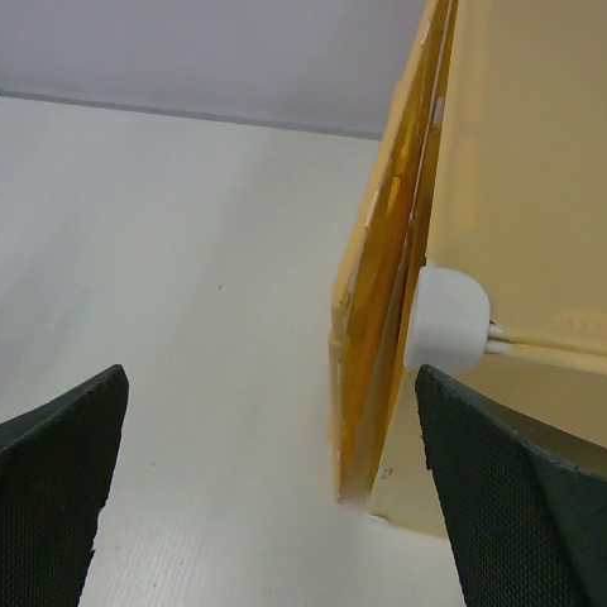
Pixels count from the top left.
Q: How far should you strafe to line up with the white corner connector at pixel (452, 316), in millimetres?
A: Right by 58 millimetres.
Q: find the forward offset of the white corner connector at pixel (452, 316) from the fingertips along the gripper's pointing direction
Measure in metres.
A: 0.017 metres.
